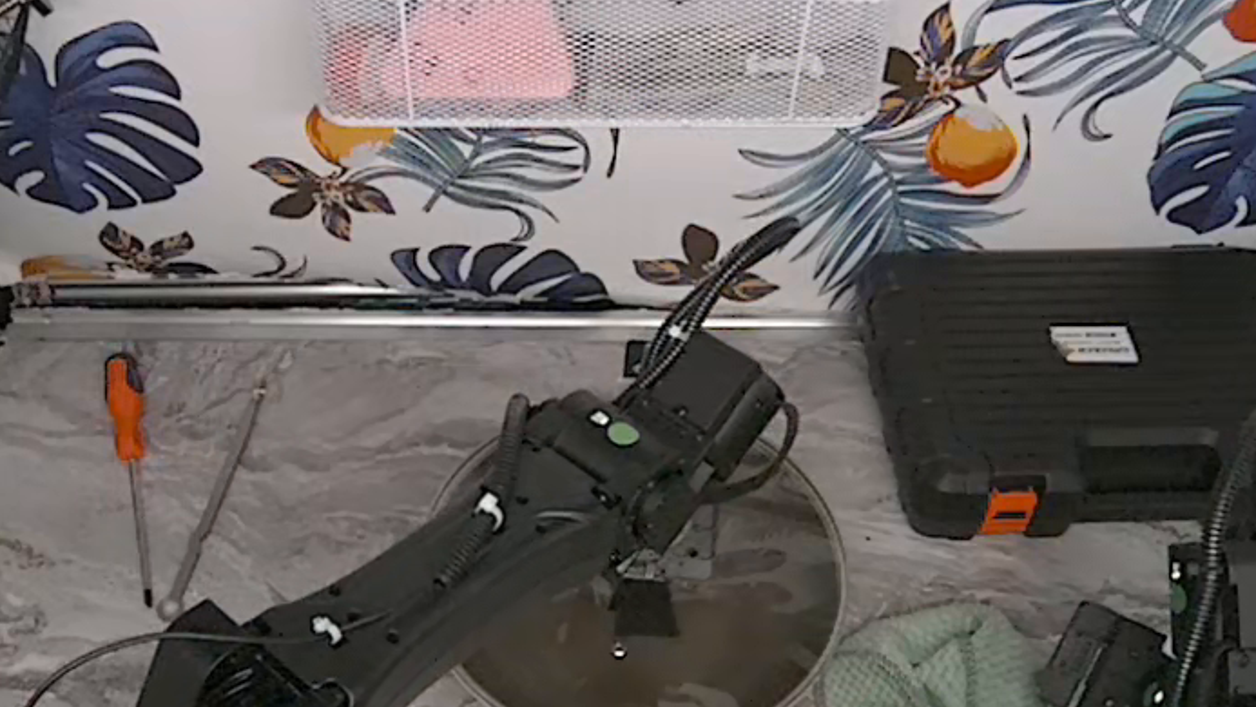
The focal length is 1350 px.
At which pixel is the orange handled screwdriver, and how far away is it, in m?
(124, 392), 1.168 m
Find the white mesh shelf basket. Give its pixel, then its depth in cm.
(789, 4), 86.5 cm
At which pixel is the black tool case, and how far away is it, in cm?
(1231, 356), 112.6 cm
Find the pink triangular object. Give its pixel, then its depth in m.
(490, 6), 0.942 m
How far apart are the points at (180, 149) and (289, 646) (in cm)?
72.0
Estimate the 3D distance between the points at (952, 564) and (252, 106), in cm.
67.4
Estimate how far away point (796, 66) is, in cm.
90.3
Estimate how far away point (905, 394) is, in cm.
112.1
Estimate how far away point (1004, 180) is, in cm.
115.1
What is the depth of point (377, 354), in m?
1.223
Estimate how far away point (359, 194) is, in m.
1.177
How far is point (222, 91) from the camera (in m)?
1.087
